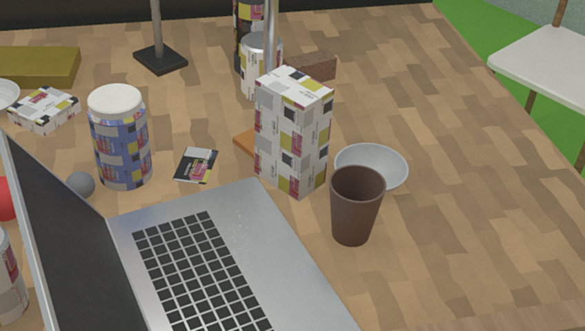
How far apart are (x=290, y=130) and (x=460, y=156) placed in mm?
334

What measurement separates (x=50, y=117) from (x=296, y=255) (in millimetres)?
492

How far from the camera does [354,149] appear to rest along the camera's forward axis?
1.061m

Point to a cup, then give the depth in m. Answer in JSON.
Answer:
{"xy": [354, 214], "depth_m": 0.879}

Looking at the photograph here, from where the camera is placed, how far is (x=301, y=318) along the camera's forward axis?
82.0 cm

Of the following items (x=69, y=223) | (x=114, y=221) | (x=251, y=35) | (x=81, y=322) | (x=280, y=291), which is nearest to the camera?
(x=81, y=322)

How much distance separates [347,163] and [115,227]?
37.1cm

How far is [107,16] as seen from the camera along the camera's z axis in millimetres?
1416

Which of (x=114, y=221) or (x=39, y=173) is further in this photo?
(x=114, y=221)

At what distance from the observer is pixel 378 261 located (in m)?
0.914

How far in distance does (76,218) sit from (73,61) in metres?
0.501

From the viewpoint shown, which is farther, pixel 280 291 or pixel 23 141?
pixel 23 141

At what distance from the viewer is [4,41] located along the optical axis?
52.13 inches

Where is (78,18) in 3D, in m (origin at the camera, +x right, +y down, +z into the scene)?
(-0.454, -0.313, 1.404)

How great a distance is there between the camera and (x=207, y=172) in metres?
1.041

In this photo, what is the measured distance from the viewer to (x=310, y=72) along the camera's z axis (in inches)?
48.35

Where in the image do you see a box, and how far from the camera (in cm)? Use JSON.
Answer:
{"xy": [44, 110], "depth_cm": 110.4}

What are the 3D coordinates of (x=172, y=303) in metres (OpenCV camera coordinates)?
(-0.150, 0.173, 0.828)

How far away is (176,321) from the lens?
0.808 meters
